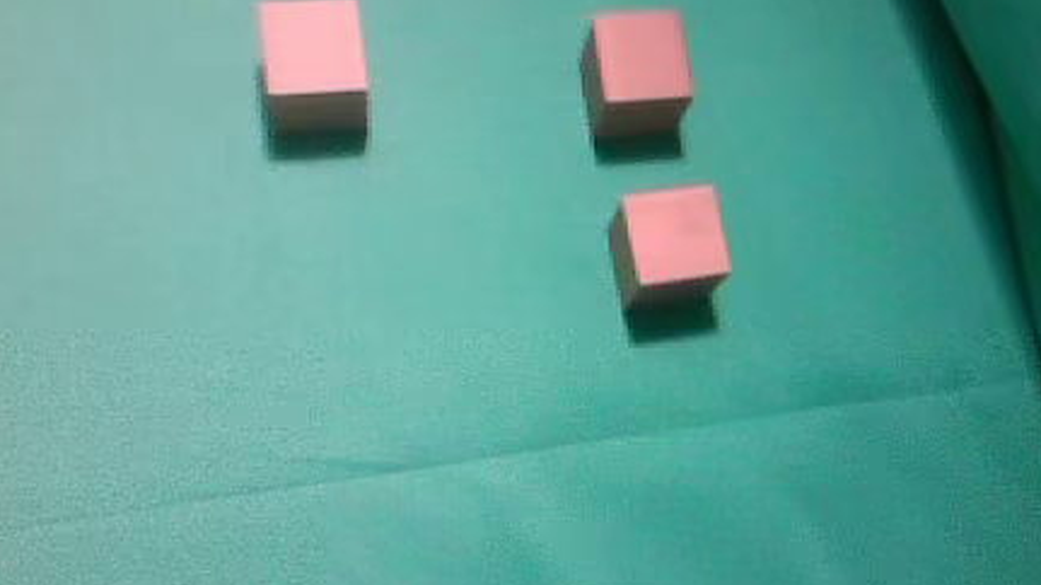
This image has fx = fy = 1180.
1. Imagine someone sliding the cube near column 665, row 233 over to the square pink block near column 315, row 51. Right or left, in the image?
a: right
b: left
b
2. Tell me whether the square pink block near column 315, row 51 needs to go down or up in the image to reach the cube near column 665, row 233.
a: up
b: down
b
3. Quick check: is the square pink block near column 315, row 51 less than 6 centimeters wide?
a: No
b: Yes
b
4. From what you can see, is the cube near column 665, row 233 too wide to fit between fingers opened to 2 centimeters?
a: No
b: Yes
b
